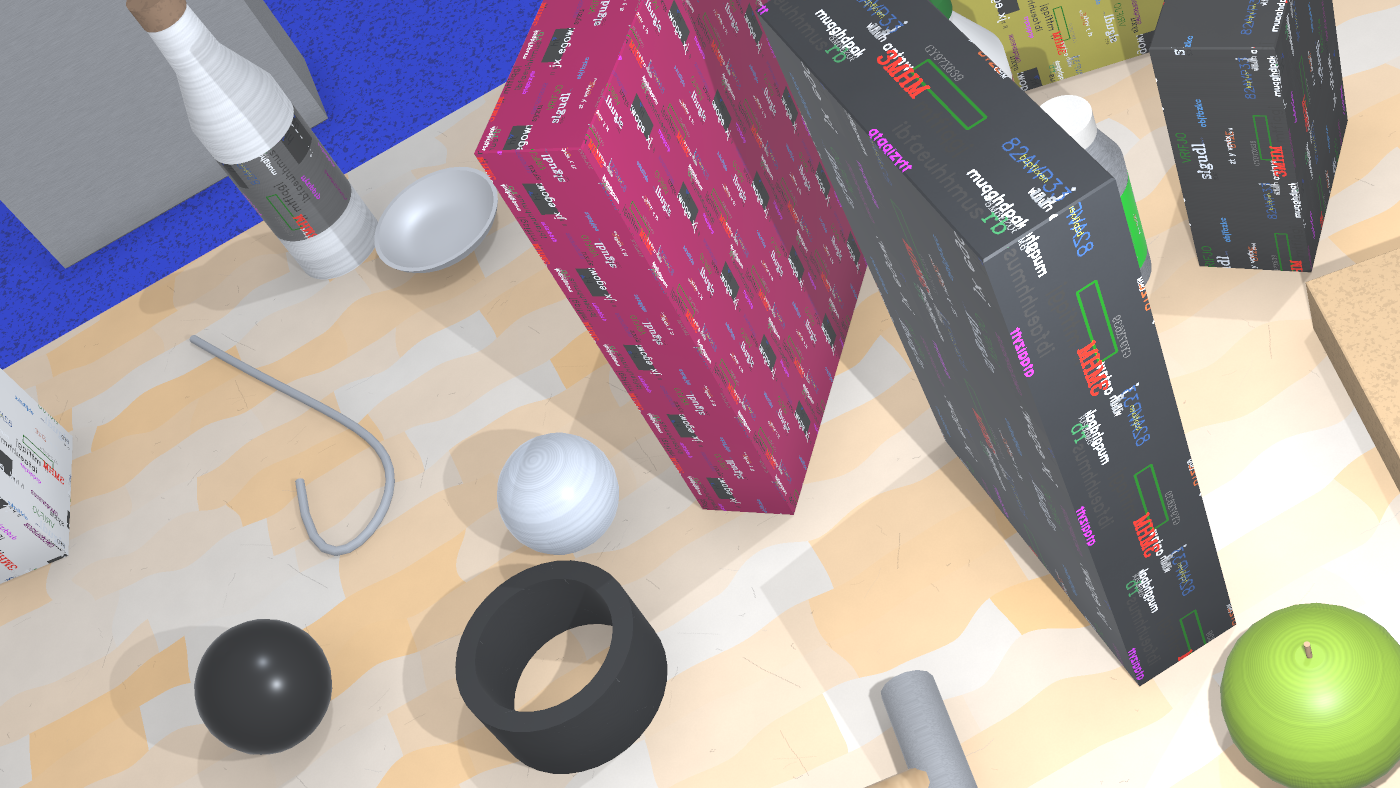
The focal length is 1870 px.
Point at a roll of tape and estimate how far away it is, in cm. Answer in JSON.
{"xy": [529, 627], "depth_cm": 99.1}
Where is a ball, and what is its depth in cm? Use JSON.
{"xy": [557, 493], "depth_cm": 98.7}
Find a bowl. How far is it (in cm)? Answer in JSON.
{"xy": [437, 220], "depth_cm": 123.9}
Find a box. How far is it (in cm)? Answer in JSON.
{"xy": [1014, 310], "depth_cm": 66.1}
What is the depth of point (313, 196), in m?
1.197
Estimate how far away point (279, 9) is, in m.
2.575
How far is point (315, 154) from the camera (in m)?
1.192
